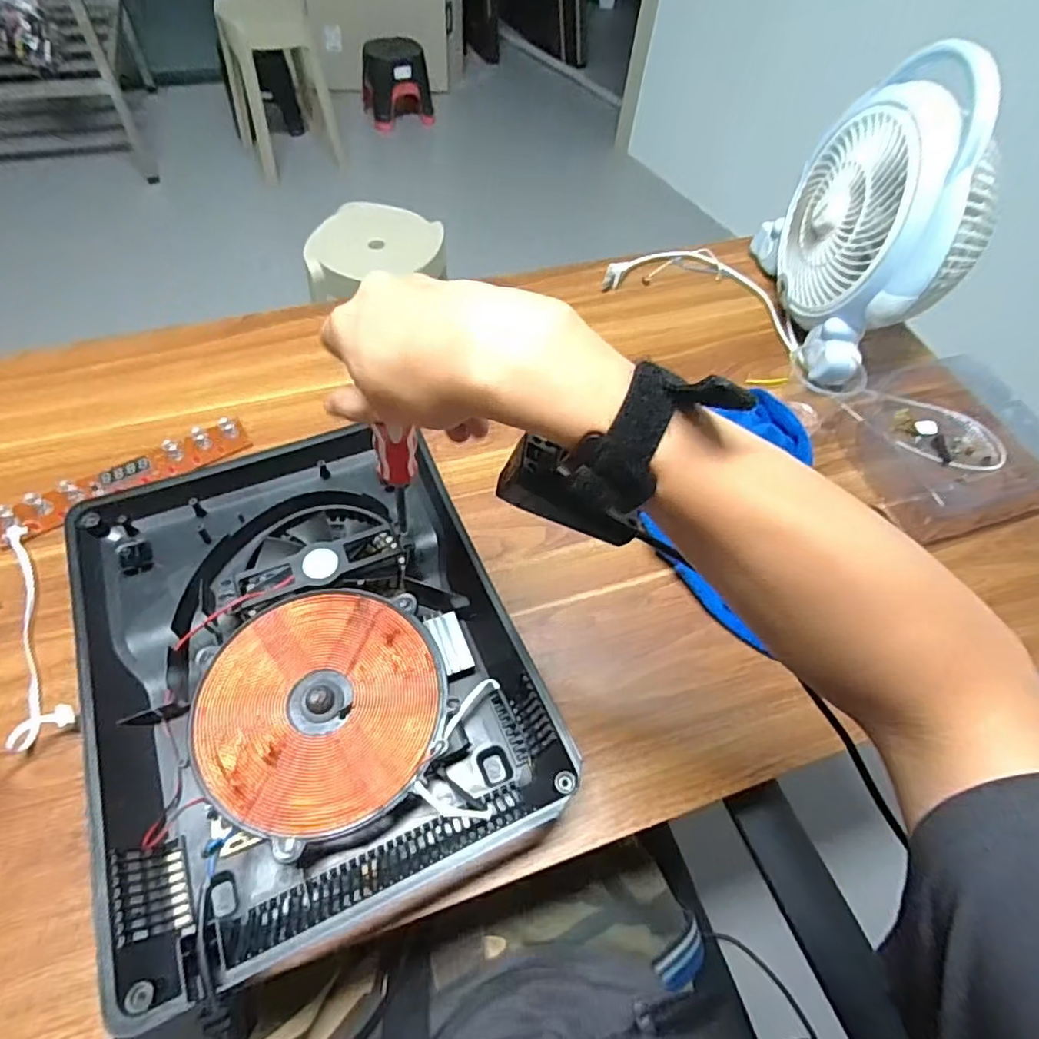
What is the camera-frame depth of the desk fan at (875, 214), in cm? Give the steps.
Opposite edges: (1000, 83), (780, 305)
True span across the view ≈ 32.3 cm
Span in pixels = √((1000 − 780)² + (305 − 83)²) = 313 px
Focal length ≈ 600 px
Depth = focal length × true span ÷ span in pixels = 600 × 32.3 ÷ 313 = 61.9 cm
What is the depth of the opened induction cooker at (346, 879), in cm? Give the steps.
Opposite edges: (187, 477), (187, 1038)
True span across the view ≈ 40.3 cm
Span in pixels = 1038 − 477 = 561 px
Depth = focal length × true span ÷ span in pixels = 600 × 40.3 ÷ 561 = 43.1 cm
